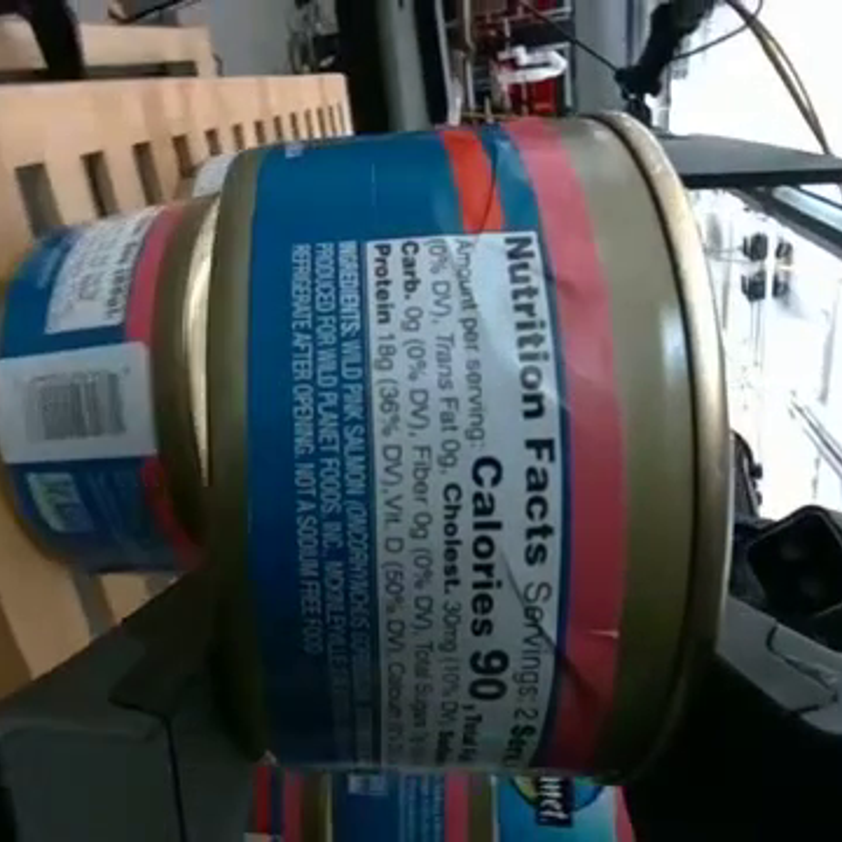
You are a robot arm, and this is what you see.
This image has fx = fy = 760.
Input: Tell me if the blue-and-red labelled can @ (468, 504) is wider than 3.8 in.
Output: No
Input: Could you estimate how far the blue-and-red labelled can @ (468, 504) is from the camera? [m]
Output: Around 0.060 m
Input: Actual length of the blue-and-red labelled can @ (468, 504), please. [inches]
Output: Around 2.5 in
